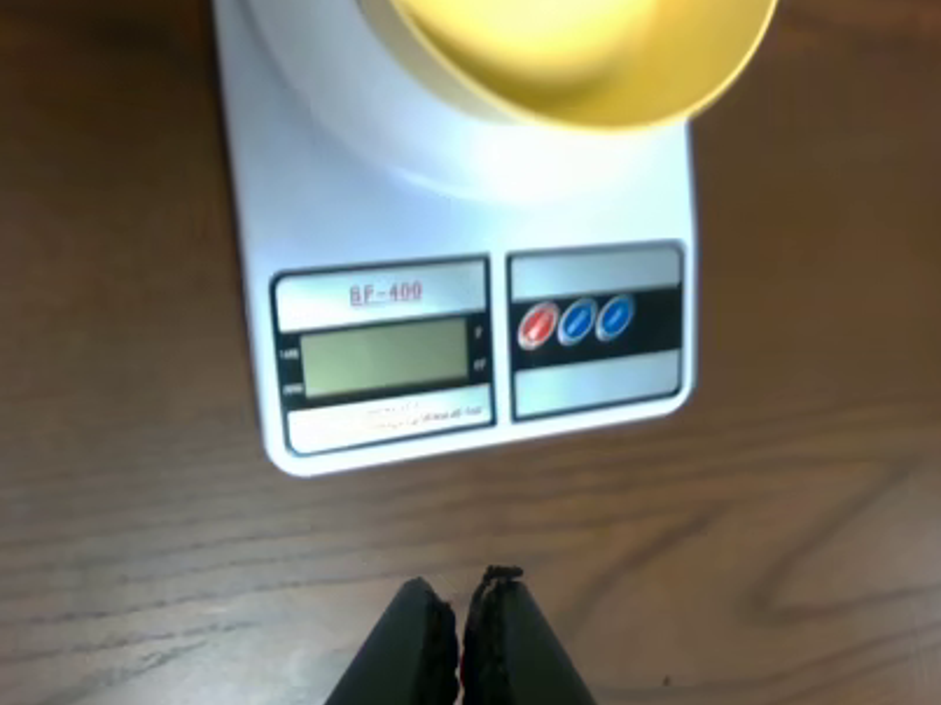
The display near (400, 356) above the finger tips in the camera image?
yes
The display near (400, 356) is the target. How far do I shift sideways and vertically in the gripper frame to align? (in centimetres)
2.0 to the left, then 3.0 down
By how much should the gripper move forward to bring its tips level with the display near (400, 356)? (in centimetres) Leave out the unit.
13.9
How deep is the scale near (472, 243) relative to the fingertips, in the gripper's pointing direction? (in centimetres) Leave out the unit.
15.7
